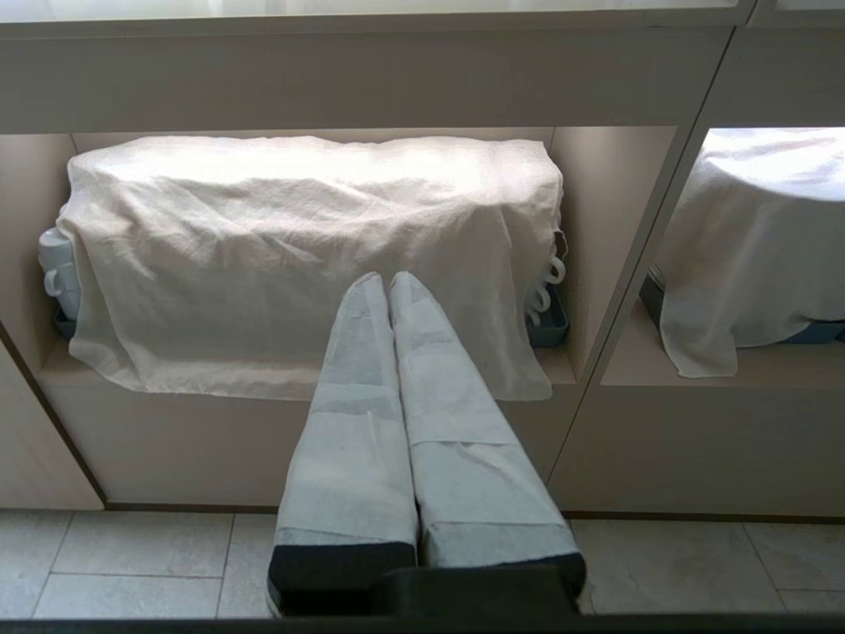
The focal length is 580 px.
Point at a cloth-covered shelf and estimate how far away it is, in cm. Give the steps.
Location: (312, 264)
Endpoints: (77, 267), (549, 269)
Span in pixels = √((549 - 77)² + (269 - 267)²) = 472 px
True span ≈ 67.8 cm
Depth = focal length · true span / span in pixels = 580 · 67.8 / 472 = 83.3 cm
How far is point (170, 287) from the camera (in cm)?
85.0
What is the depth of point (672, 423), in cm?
88.5
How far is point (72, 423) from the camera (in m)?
0.94
